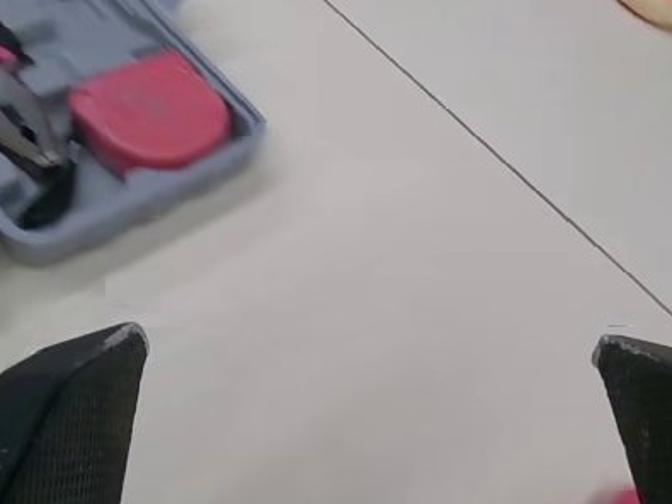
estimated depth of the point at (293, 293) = 26.4 cm
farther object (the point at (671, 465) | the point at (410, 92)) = the point at (410, 92)
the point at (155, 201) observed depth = 25.7 cm
